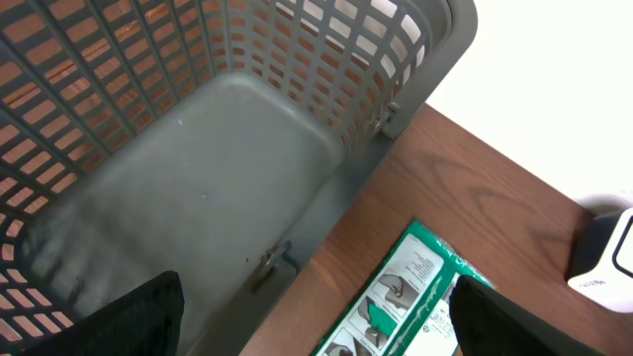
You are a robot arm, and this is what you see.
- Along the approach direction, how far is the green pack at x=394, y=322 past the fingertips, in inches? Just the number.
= 8
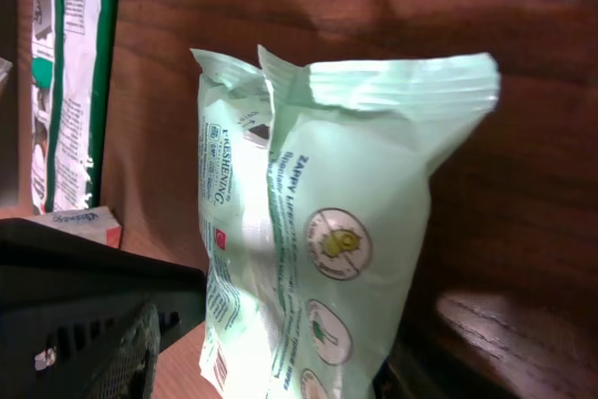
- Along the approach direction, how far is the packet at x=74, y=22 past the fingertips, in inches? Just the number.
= 7
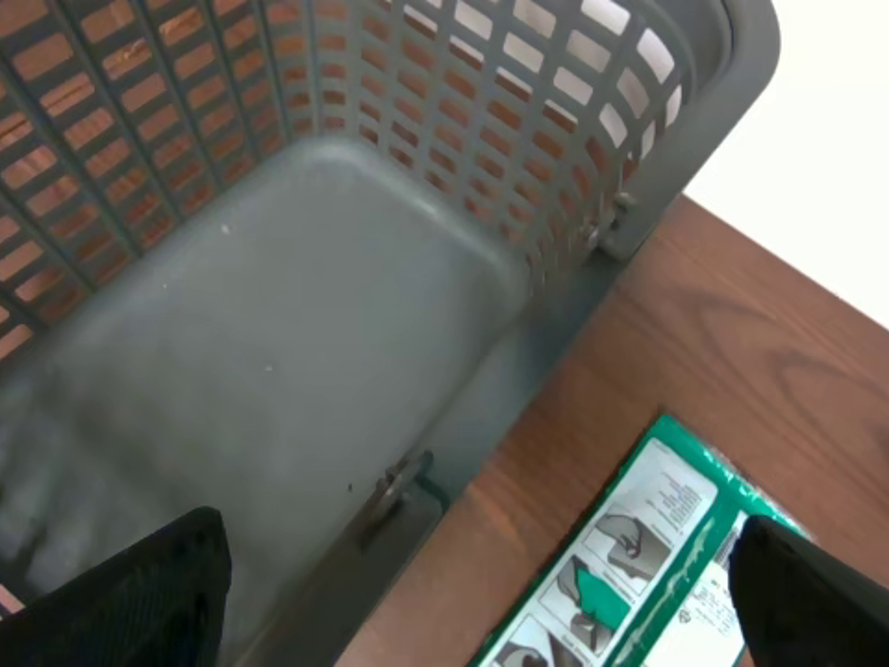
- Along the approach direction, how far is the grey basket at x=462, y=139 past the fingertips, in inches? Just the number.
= 14
